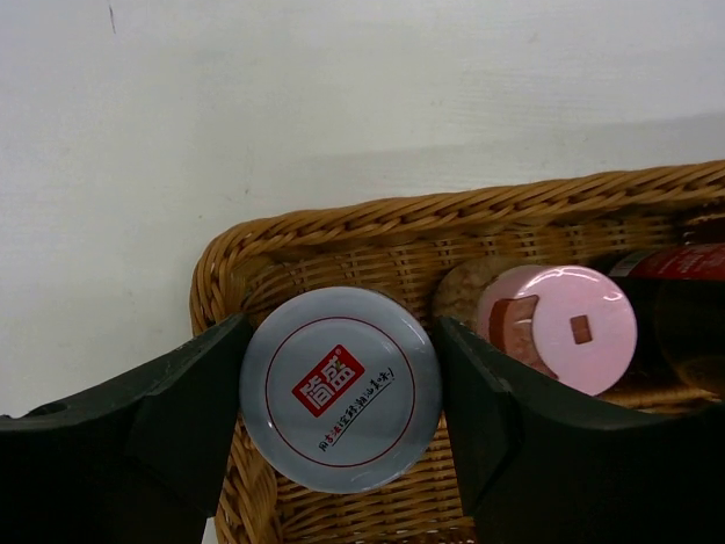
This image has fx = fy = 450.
| farther one between the surface at (342, 352) and the surface at (555, 174) | the surface at (555, 174) |
| sensor-to-surface at (151, 327) distance | 26.7 cm |
| closest between the surface at (418, 521) and the surface at (305, 363) | the surface at (305, 363) |
| true distance the surface at (305, 363) to the surface at (418, 521) | 18.8 cm |
